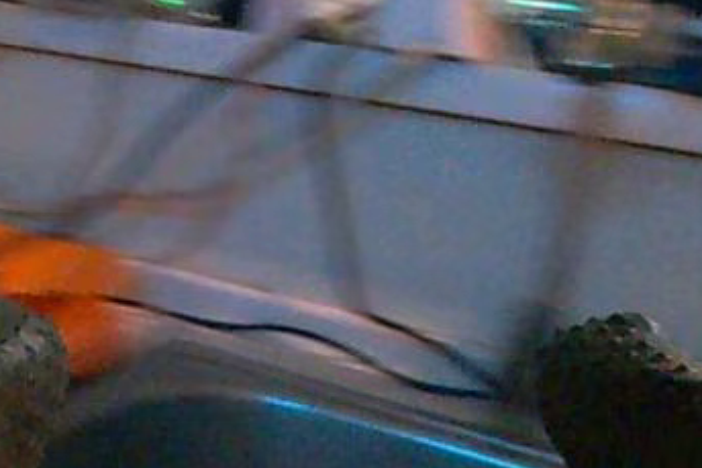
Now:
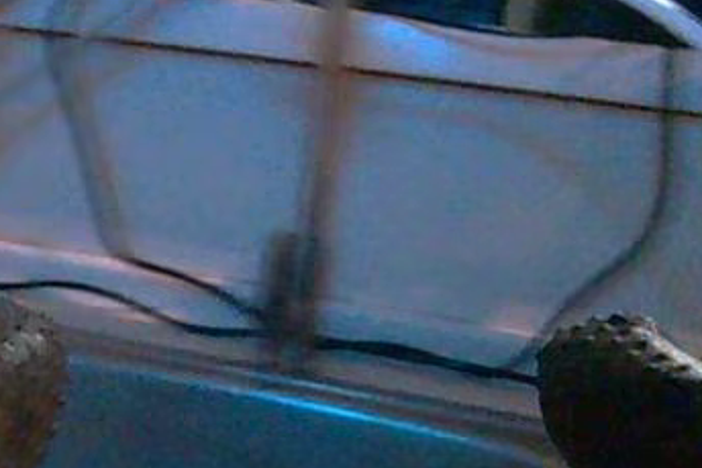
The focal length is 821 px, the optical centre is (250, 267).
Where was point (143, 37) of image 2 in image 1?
[392, 99]
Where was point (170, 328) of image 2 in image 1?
[392, 381]
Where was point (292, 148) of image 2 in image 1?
[536, 213]
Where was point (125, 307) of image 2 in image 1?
[348, 357]
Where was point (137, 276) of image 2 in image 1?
[366, 329]
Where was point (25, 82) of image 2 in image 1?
[273, 136]
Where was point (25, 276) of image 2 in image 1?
[253, 319]
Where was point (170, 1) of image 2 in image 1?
[422, 66]
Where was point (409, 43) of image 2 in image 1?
[671, 116]
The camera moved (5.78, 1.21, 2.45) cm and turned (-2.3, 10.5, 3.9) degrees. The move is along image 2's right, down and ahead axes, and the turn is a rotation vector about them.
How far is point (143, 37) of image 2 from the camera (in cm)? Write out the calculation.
Match in image 1: (392, 99)
Lens distortion: small
Without the rotation = (392, 99) rotated by (2.3, -10.5, -3.9) degrees = (228, 63)
Shift in x = 228 - 143 = 85 px
Pixels from centre = 228 - 250 = -22 px
Depth = (focal length * move right - pixels from centre * move ahead) / shift = (821 * 5.78 - (-22) * 2.45) / 85 = (4745.38 - (-53.9)) / 85 = 4799.28 / 85 = 56.5 cm
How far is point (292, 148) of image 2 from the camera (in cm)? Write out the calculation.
Match in image 1: (536, 213)
Lens distortion: small
Without the rotation = (536, 213) rotated by (2.3, -10.5, -3.9) degrees = (371, 169)
Shift in x = 371 - 292 = 79 px
Pixels from centre = 371 - 250 = 121 px
Depth = (focal length * move right - pixels from centre * move ahead) / shift = (821 * 5.78 - 121 * 2.45) / 79 = (4745.38 - 296.45) / 79 = 4448.93 / 79 = 56.3 cm
